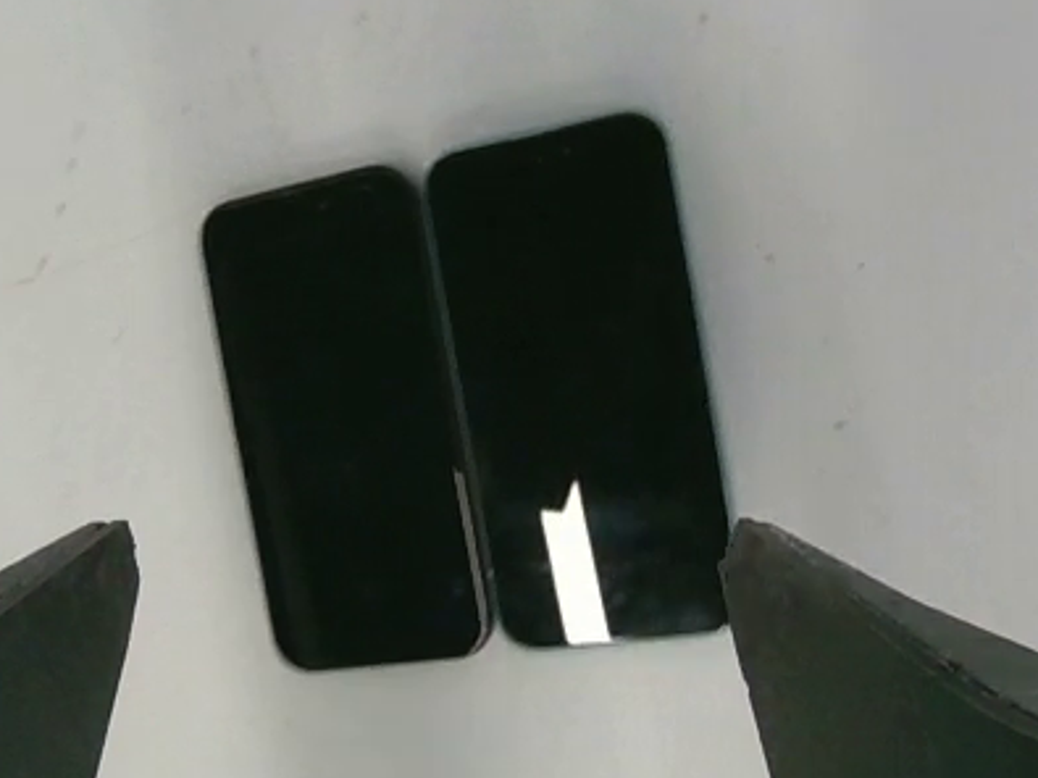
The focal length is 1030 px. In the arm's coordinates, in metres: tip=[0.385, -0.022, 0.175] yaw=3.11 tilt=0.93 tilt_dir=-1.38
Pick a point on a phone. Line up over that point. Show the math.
Phone: pixel (561, 248)
Where the gripper would land: (575, 490)
Offset right in the picture ≈ -0.003 m
Offset up in the picture ≈ 0.067 m
Picture right, in the arm's axes = (cos(yaw), sin(yaw)) = (cos(3.11), sin(3.11)) = (-1.000, 0.032)
Picture up, in the arm's axes = (-sin(yaw), cos(yaw)) = (-0.032, -1.000)
Move = offset right · picture right + offset up · picture up = -0.003 · (-1.000, 0.032) + 0.067 · (-0.032, -1.000) = (0.001, -0.067) m
Target = tip + move = (0.385, -0.022) + (0.001, -0.067) = (0.386, -0.089) m
Distance to move = √(0.001² + (-0.067)²) = 0.067 m
Lined up before moving (within 0.02 m)? 0.067 ≥ 0.02, so no
